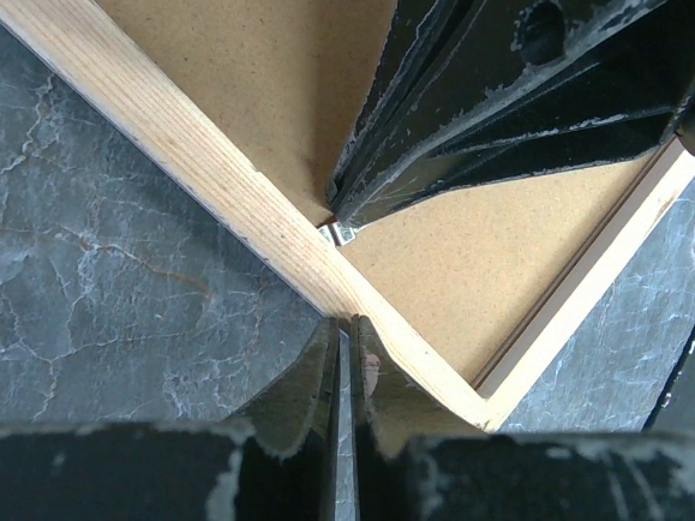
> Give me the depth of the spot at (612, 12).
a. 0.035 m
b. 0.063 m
b
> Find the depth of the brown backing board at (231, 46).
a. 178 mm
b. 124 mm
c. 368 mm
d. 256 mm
b
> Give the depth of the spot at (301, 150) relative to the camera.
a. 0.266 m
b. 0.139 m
b
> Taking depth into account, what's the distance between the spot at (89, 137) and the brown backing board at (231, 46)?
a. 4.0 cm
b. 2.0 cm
a
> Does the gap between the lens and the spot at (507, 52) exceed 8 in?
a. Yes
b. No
b
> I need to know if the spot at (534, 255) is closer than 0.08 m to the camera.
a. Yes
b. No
b
